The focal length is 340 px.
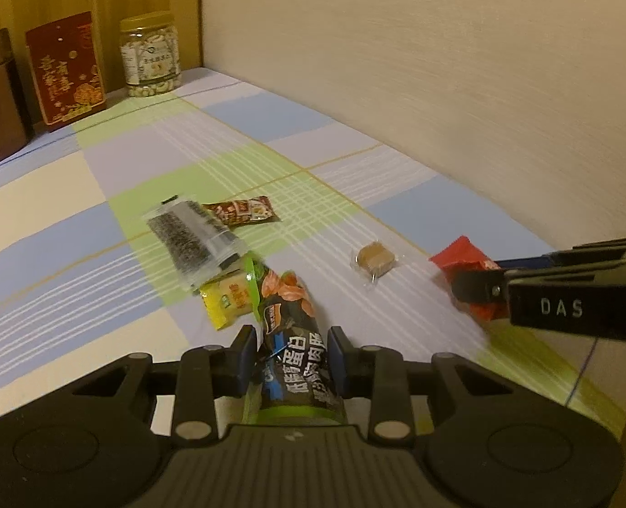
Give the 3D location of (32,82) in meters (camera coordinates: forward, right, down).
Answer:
(0.322, -0.409, -0.254)

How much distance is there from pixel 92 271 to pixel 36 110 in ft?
1.299

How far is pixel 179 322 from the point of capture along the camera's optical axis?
193 millimetres

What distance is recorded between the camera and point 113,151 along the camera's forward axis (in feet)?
1.109

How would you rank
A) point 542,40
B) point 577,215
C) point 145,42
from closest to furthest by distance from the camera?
1. point 542,40
2. point 577,215
3. point 145,42

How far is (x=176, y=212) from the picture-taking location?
0.233 meters

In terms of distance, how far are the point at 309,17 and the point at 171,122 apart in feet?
0.750

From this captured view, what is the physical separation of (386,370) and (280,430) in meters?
0.038

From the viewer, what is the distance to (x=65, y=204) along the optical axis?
0.265m

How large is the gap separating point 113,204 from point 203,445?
276 millimetres

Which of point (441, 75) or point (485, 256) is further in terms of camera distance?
point (441, 75)

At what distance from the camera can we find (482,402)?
66 millimetres

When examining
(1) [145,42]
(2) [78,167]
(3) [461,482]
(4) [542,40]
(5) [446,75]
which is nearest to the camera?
(3) [461,482]

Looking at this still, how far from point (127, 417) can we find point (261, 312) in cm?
10.6

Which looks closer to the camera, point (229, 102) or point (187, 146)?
point (187, 146)

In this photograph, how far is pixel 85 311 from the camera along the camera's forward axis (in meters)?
0.189

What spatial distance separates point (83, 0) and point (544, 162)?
0.683 m

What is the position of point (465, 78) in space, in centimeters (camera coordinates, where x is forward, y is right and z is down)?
(27.3, 15.0, -16.7)

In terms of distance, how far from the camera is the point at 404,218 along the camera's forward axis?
0.283 meters

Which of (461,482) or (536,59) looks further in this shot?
(536,59)

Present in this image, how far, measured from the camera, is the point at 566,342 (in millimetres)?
198

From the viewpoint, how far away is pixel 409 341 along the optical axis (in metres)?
0.197

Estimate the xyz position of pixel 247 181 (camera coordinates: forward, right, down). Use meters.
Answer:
(0.304, -0.060, -0.067)
